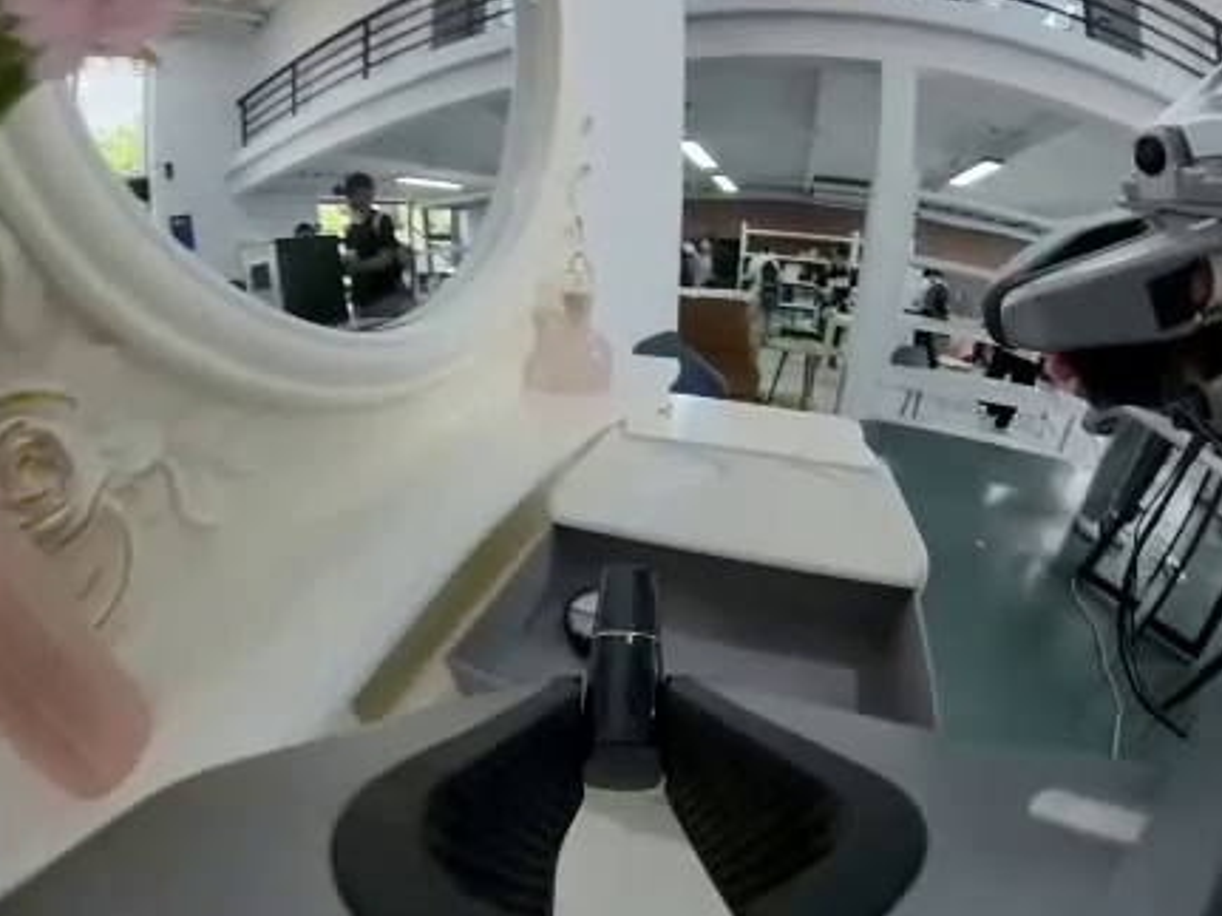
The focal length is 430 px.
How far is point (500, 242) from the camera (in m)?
0.392
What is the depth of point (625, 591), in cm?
11.3
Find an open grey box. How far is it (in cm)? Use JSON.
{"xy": [837, 650], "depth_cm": 25.3}
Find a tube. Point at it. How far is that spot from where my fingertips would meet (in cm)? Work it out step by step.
Where the fingertips would meet: pixel (644, 677), depth ≈ 11.0 cm
Tube: pixel (625, 667), depth ≈ 10.4 cm
Forward = object depth - fingertip depth = 10.4 - 11.0 = -0.6 cm
Right of the fingertips ≈ -0.5 cm
Down from the fingertips ≈ -0.6 cm
Total distance = √(forward² + right² + down²) = √((-0.6)² + (-0.5)² + (-0.6)²) = 1.0 cm
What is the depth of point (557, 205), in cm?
43.2
